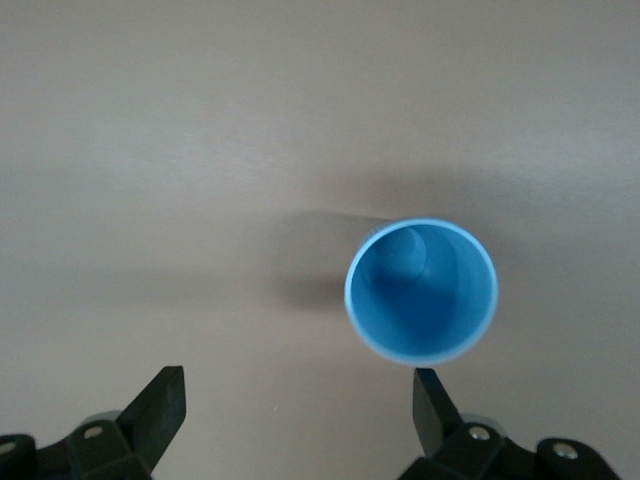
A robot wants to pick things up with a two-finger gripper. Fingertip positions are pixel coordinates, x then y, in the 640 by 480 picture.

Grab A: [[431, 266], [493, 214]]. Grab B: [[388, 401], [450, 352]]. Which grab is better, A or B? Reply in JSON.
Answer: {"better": "A", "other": "finger_hits_object"}

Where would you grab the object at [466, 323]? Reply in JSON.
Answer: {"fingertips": [[331, 332], [380, 280]]}

